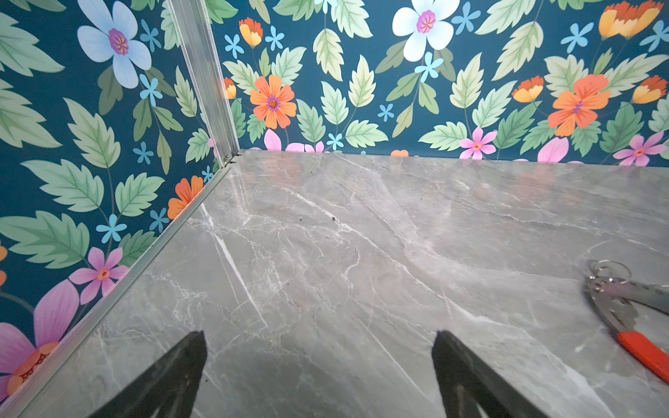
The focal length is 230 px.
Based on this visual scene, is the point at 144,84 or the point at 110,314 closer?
the point at 110,314

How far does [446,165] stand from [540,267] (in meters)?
0.193

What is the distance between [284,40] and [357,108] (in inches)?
6.07

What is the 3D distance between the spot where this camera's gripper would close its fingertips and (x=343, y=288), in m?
0.128

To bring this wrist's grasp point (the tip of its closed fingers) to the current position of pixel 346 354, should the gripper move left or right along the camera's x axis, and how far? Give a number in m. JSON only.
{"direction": "right", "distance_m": 0.020}

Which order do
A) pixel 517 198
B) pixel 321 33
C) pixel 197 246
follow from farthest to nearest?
pixel 321 33 > pixel 517 198 > pixel 197 246

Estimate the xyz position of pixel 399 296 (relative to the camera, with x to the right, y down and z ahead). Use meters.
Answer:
(0.071, 0.072, 0.211)

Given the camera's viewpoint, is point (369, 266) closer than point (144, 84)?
Yes

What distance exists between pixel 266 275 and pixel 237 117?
34.4 centimetres

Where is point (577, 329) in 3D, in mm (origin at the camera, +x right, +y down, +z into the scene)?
(204, 87, 185)

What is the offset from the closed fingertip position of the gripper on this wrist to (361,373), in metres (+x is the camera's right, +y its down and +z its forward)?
(0.030, 0.058, 0.073)

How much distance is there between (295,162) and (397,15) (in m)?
0.251

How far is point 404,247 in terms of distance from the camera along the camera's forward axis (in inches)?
9.98

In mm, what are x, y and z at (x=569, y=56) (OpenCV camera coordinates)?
(353, -206, 331)

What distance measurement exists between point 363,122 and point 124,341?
0.419 m

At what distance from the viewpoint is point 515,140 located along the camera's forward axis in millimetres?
400

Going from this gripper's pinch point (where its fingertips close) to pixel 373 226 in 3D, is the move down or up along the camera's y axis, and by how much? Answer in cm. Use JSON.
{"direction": "up", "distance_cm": 3.3}

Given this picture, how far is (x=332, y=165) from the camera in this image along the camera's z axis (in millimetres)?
397

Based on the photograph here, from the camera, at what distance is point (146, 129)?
32.7 centimetres

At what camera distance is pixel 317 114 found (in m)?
0.431

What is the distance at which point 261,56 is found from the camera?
0.393 meters

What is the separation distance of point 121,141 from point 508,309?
0.450 metres

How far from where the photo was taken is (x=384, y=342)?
7.18 inches

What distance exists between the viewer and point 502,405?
0.061 metres

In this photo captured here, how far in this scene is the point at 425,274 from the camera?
0.745 ft

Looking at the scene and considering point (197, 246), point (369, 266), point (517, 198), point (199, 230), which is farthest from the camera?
point (517, 198)

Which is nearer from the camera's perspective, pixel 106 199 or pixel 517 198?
pixel 106 199
